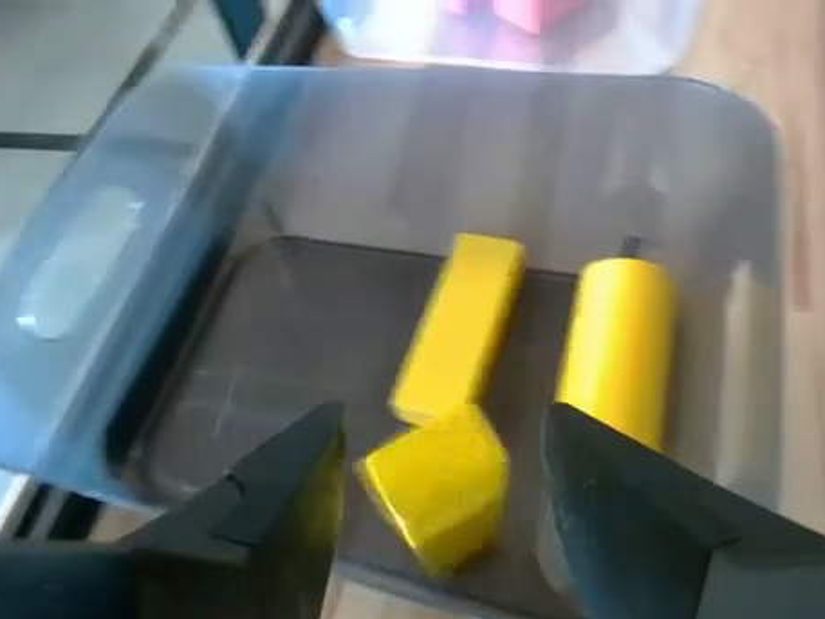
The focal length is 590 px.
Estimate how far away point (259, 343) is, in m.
0.230
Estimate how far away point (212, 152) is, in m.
0.219
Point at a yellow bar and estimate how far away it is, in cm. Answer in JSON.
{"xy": [461, 329], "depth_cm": 19.5}
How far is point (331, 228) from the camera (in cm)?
24.5
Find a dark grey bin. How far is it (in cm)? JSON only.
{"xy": [730, 215], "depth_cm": 15.0}
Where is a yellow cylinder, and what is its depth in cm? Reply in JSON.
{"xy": [618, 352], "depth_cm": 17.0}
